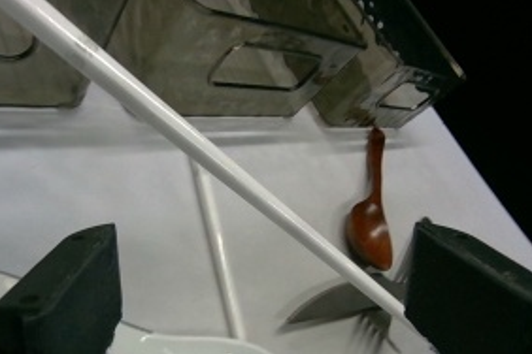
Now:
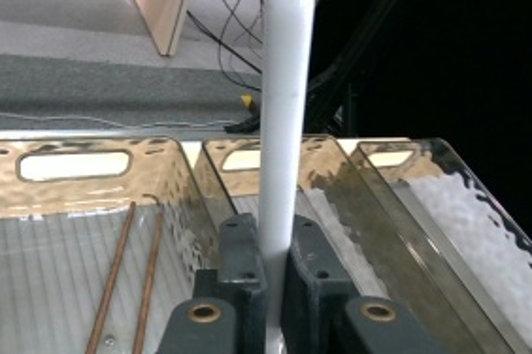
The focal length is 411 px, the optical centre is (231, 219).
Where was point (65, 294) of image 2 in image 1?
out of view
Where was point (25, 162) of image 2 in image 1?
out of view
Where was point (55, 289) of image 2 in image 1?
out of view
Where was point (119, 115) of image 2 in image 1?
out of view
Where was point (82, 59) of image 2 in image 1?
out of view
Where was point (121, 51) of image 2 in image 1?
out of view
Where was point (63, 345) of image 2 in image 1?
out of view
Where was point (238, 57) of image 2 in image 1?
out of view
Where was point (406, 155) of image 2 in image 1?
out of view
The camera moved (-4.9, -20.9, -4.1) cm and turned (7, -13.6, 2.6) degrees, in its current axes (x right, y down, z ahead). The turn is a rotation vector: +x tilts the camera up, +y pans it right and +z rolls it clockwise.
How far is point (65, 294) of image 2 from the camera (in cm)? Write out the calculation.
In image 1: out of view, so can't triangulate
Estimated depth ≈ 30.1 cm
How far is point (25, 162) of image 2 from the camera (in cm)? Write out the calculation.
In image 1: out of view, so can't triangulate
Estimated depth ≈ 29.8 cm
